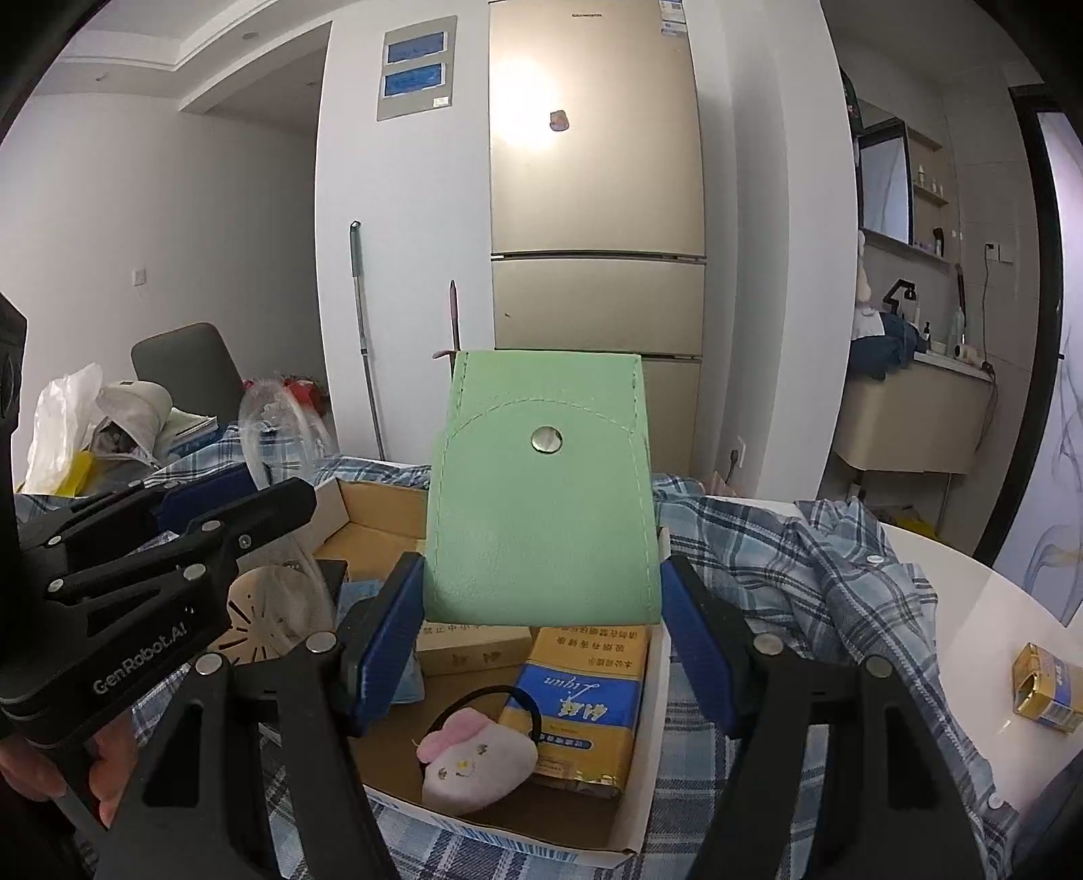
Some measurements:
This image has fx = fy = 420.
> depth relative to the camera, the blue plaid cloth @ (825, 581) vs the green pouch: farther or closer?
farther
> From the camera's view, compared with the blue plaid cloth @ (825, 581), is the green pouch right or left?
left
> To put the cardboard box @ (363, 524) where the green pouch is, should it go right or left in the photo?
right
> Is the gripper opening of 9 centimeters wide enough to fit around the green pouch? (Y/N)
Y
